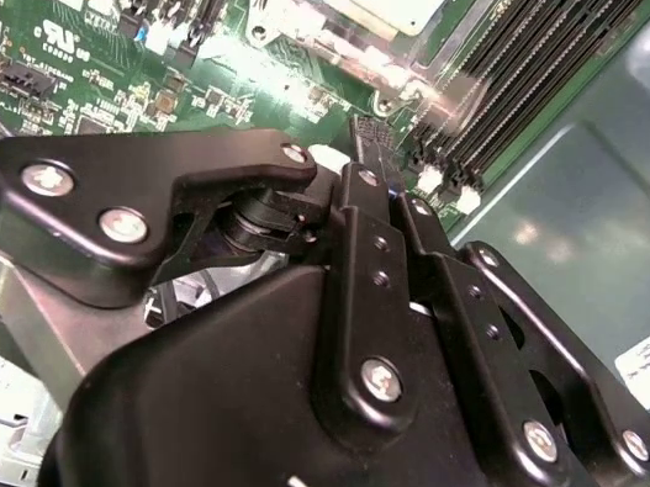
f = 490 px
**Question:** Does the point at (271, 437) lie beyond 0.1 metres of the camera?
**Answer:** no

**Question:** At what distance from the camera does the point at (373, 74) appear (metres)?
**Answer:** 0.182 metres

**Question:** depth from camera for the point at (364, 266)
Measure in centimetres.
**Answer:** 9.0 centimetres

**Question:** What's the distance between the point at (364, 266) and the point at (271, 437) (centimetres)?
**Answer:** 3.8 centimetres

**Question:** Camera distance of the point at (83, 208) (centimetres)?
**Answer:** 7.1 centimetres

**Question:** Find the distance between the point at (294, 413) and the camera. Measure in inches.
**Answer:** 2.6 inches

